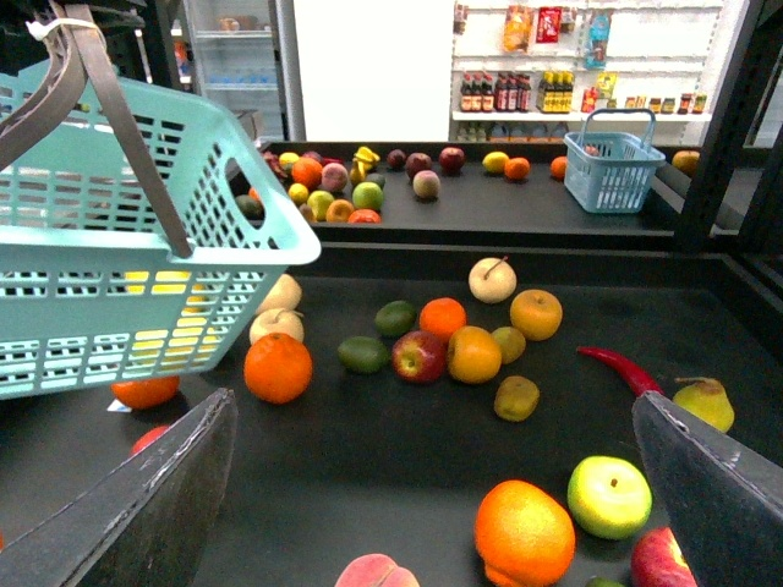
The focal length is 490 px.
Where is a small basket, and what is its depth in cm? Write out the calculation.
Pixel: (617, 170)
Edges: (567, 162), (664, 162)
Size in pixels = 664 - 567 = 97 px
Real size ≈ 28.5 cm
Distance = focal length · real size / size in pixels = 490 · 28.5 / 97 = 144.0 cm
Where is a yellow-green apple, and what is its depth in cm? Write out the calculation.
Pixel: (608, 495)
Edges: (602, 539), (616, 458)
Size in pixels = √((616 - 602)² + (539 - 458)²) = 82 px
Real size ≈ 8.7 cm
Distance = focal length · real size / size in pixels = 490 · 8.7 / 82 = 52.0 cm
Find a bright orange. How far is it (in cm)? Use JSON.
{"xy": [278, 368], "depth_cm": 67.0}
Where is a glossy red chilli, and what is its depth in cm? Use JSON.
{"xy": [619, 368], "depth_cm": 74.6}
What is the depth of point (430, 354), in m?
0.715
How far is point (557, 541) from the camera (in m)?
0.459
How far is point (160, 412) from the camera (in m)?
0.695
